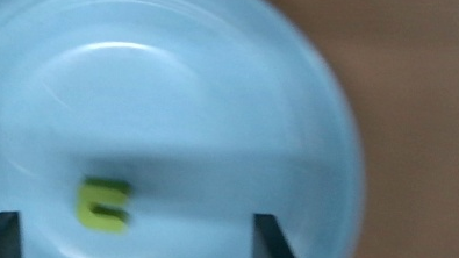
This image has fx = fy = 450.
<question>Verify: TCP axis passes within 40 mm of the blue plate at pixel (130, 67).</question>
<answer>no</answer>
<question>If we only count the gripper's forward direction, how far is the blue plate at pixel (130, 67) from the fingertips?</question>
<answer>40 mm</answer>
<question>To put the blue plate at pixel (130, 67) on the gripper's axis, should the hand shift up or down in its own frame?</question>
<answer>up</answer>
